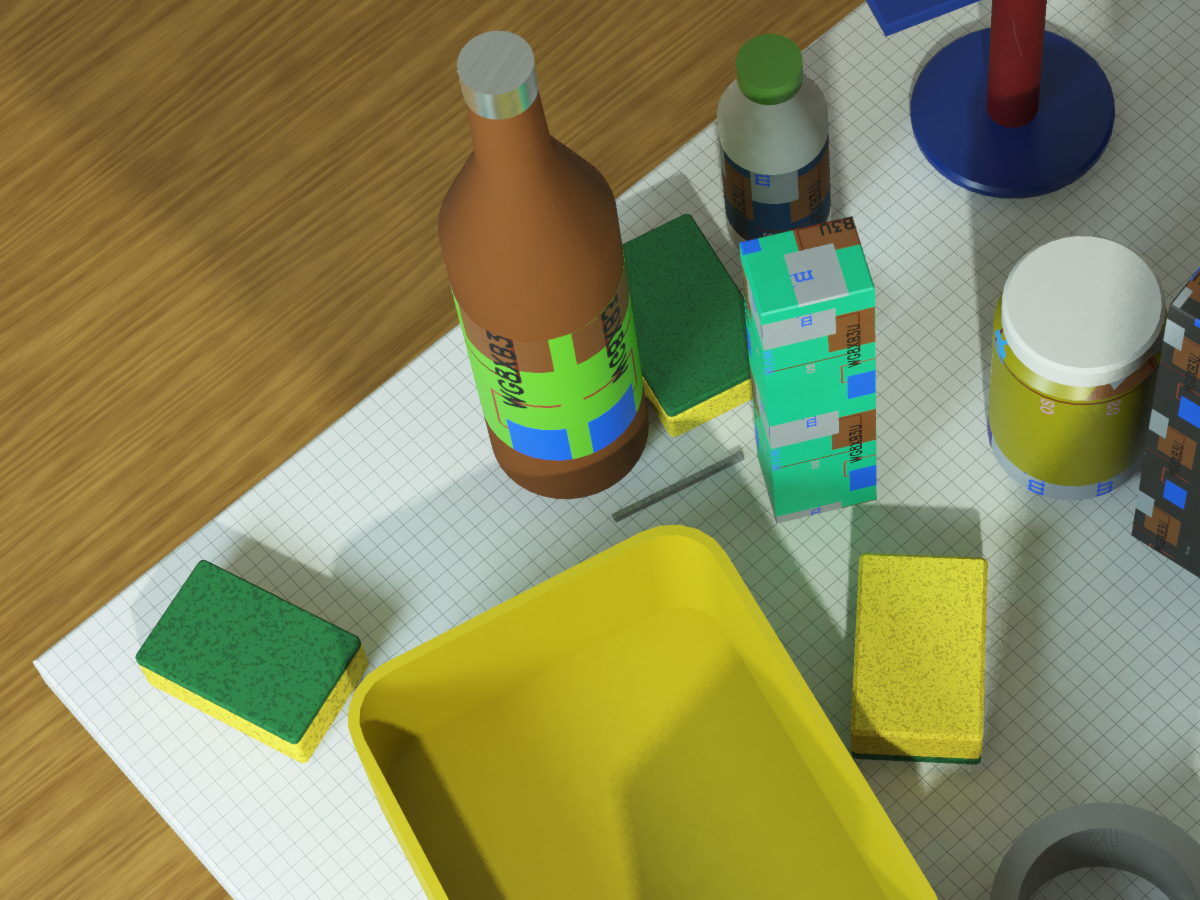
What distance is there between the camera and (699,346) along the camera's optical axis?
1.396m

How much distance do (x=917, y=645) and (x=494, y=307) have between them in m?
0.245

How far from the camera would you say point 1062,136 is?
4.773 ft

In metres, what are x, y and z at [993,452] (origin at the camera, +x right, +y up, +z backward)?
(0.183, -0.001, -1.379)

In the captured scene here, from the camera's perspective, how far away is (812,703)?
1252mm

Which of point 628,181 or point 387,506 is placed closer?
point 387,506

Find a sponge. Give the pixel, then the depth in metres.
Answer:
(253, 660), 1.337 metres

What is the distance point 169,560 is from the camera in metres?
1.398

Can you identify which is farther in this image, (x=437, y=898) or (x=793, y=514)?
(x=793, y=514)

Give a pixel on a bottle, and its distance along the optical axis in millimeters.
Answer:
(773, 143), 1357 millimeters

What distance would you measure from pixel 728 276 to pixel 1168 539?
0.242 metres

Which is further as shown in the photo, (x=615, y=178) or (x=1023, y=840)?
(x=615, y=178)

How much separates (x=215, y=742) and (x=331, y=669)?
6.8cm

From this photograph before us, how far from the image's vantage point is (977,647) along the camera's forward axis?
130.9 centimetres

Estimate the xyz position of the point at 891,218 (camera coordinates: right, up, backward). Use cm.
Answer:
(14.2, 11.3, -145.1)

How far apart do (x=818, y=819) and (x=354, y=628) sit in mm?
234

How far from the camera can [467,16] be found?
2.440 metres

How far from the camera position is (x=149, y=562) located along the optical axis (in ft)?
7.320

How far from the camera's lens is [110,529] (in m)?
2.247
